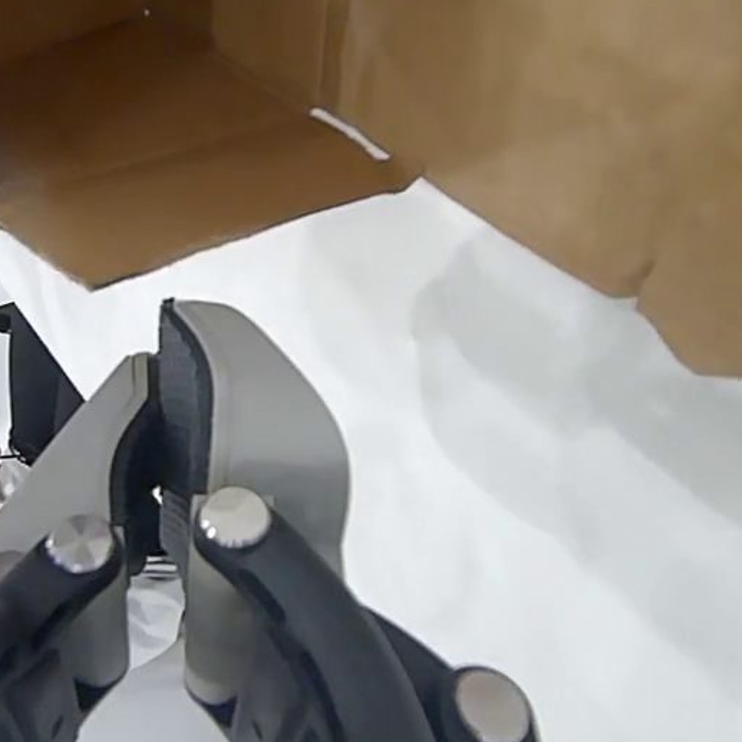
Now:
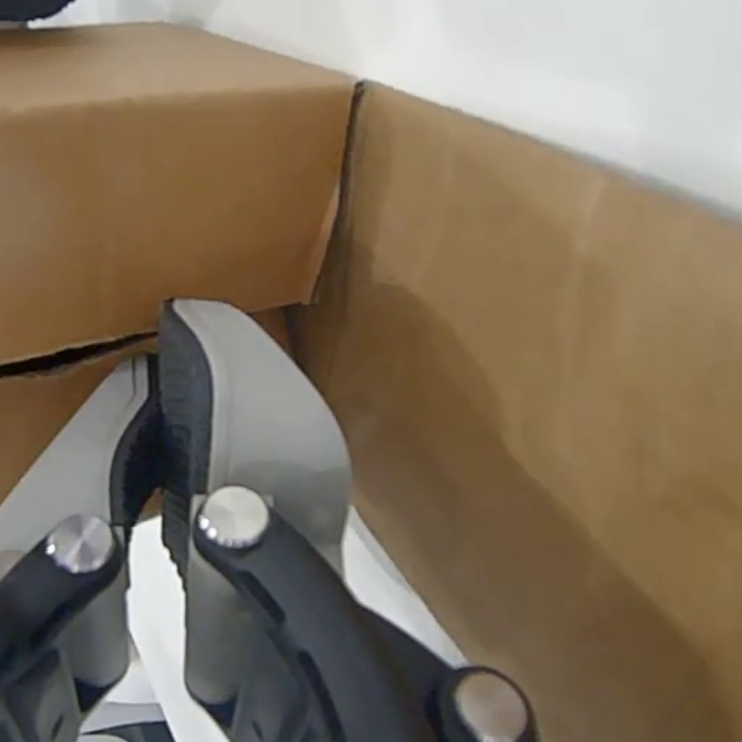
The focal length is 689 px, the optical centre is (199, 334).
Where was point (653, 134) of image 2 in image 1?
out of view
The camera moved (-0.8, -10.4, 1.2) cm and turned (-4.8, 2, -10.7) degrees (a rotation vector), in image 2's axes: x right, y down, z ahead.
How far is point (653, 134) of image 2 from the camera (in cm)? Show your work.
Match in image 1: out of view, so can't triangulate
Depth by eye: about 6.7 cm
